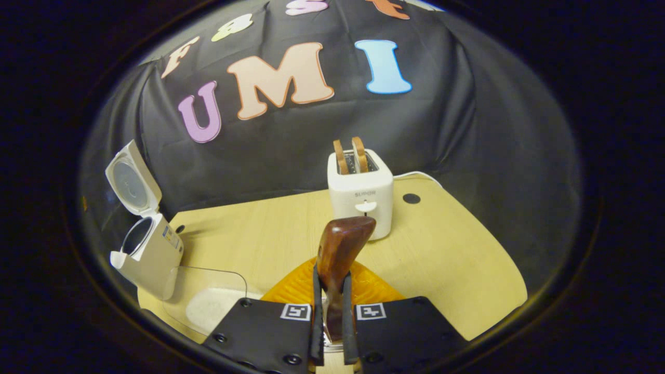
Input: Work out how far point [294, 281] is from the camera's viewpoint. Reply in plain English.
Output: Relative to the camera, point [294, 281] sits at a depth of 95 mm.
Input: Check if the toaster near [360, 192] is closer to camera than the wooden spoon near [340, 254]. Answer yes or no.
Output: no
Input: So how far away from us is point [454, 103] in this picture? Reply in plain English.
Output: The z-distance from the camera to point [454, 103] is 458 mm.
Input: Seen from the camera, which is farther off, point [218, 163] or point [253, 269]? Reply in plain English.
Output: Measured from the camera, the farther of point [218, 163] and point [253, 269] is point [218, 163].
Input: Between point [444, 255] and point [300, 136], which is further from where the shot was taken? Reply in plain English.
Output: Of the two, point [300, 136] and point [444, 255], the farther is point [300, 136].
